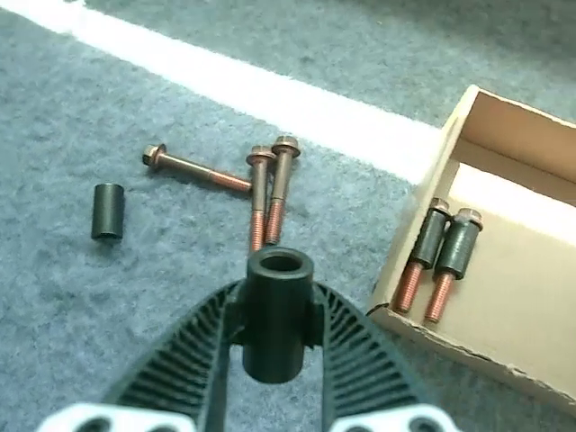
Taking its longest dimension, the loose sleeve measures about 4 cm.
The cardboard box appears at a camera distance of 20 cm.
